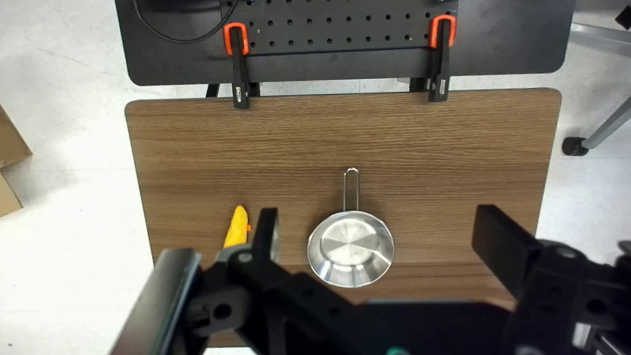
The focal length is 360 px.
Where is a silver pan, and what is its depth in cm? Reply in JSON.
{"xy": [351, 243], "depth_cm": 59.0}
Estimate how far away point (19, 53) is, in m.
1.153
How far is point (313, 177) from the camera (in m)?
0.554
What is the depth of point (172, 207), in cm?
57.4
